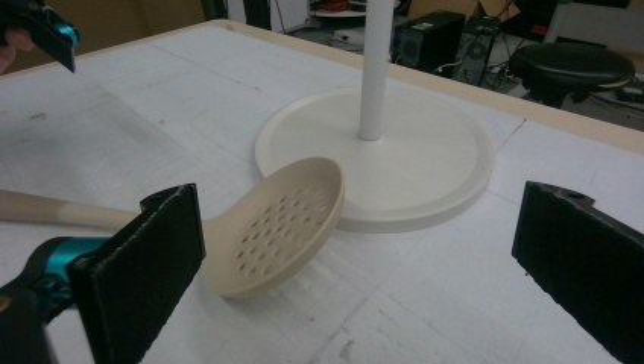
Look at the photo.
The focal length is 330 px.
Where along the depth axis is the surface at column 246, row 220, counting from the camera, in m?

Somewhere near 0.224m.

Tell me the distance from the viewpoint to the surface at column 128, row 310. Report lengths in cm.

Its depth is about 6.1cm.

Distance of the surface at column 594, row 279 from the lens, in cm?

Depth: 6.9cm.

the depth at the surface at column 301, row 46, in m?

Approximately 0.560m.

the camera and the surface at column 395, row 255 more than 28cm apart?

no

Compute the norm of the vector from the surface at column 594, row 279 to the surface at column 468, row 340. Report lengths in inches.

Approximately 4.6in.

